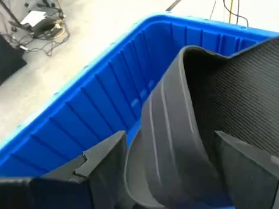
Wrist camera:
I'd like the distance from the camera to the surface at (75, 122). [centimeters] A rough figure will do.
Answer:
31 cm or so.
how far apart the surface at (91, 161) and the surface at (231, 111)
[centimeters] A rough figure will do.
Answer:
Roughly 12 cm in a straight line.
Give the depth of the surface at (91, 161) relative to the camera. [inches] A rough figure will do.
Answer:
Close to 3 in.
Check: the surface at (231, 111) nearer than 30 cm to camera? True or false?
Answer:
true
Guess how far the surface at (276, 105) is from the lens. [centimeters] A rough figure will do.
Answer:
13 cm.
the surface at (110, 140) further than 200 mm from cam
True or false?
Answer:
false
